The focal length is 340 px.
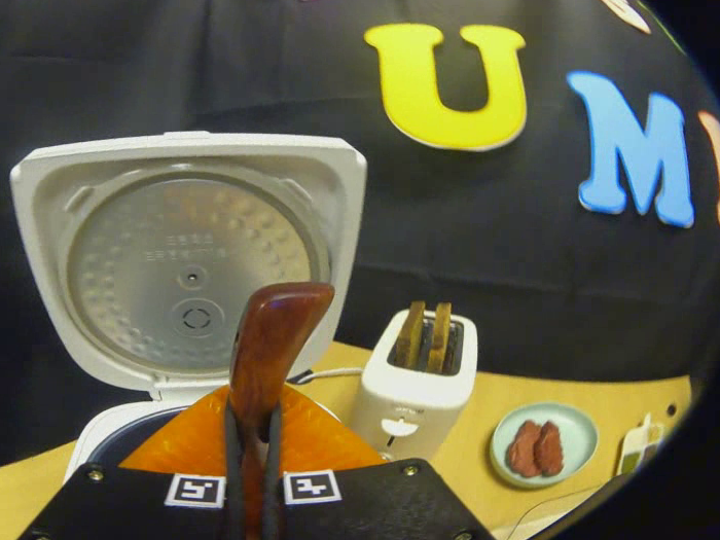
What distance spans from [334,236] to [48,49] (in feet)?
3.198

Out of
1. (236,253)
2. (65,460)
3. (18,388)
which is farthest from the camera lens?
(18,388)

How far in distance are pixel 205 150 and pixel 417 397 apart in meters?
0.302

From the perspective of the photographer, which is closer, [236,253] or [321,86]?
[236,253]

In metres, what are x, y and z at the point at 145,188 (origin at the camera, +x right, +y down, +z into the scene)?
(-0.124, -0.055, 0.160)

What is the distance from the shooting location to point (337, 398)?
23.93 inches

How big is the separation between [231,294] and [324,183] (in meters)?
0.111

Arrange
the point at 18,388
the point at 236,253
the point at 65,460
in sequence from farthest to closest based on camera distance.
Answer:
the point at 18,388 → the point at 65,460 → the point at 236,253

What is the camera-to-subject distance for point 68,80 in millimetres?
467

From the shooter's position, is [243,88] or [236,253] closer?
[236,253]

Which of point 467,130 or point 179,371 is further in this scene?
point 467,130

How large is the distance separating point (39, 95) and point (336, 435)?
3.244 ft

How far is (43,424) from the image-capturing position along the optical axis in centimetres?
54.8

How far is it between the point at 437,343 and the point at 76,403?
1.059 metres

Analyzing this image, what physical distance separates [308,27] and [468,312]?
0.762 metres

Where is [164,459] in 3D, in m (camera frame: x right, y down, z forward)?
(-0.051, 0.068, 0.072)

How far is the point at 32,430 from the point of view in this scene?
1.650 feet

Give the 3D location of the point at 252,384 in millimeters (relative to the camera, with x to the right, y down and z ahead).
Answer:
(-33, 45, 102)

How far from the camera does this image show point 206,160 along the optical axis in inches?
6.81

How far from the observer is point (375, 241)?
2.179 feet

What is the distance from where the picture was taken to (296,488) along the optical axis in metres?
0.067

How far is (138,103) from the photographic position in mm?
670

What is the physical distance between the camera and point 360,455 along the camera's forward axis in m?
0.091
